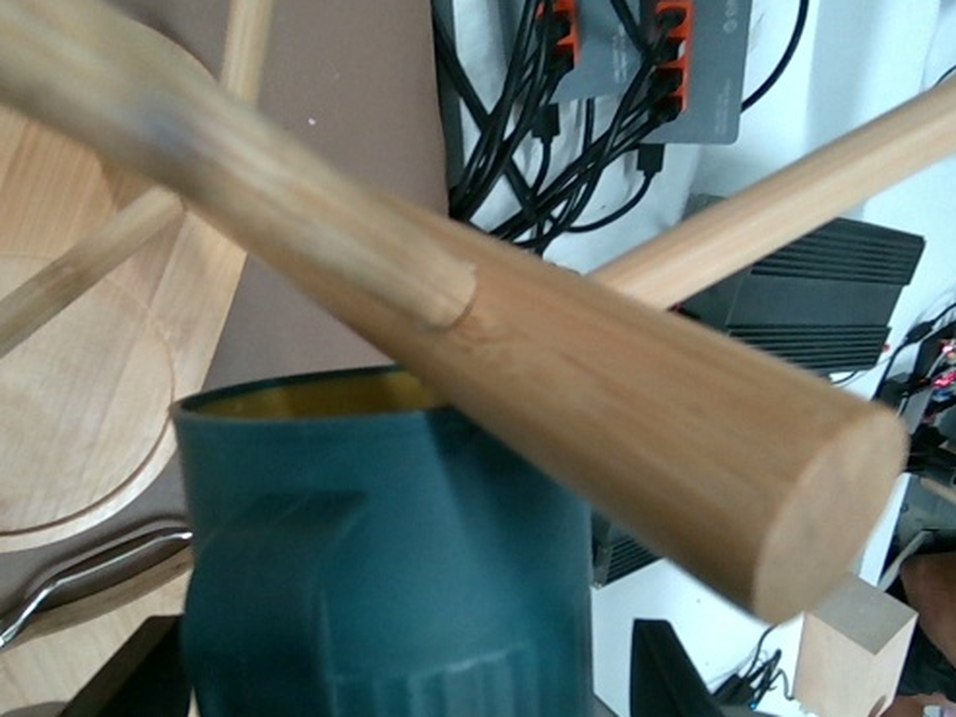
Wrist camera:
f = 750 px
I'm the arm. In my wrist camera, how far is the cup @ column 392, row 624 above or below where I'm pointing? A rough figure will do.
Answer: 3 cm up
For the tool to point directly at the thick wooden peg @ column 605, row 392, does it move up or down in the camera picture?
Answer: Up
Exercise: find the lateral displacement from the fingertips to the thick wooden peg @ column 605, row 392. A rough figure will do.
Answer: 3 cm to the right
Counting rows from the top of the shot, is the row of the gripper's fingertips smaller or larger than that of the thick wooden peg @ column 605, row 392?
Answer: Larger
